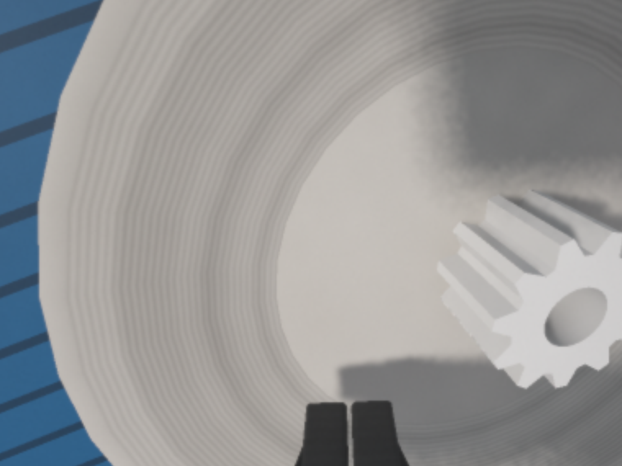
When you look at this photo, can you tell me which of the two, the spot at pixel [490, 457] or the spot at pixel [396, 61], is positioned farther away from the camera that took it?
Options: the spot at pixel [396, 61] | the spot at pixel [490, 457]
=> the spot at pixel [490, 457]
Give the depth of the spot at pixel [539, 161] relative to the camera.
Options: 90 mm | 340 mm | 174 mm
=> 90 mm
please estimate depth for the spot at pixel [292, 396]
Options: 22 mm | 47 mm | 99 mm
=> 99 mm
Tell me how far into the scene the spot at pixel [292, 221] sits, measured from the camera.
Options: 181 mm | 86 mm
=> 86 mm
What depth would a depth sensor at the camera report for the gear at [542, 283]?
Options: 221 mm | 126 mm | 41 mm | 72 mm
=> 72 mm
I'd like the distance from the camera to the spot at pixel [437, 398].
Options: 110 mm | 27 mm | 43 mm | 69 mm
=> 110 mm
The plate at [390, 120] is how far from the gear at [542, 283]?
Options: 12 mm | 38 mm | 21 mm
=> 38 mm
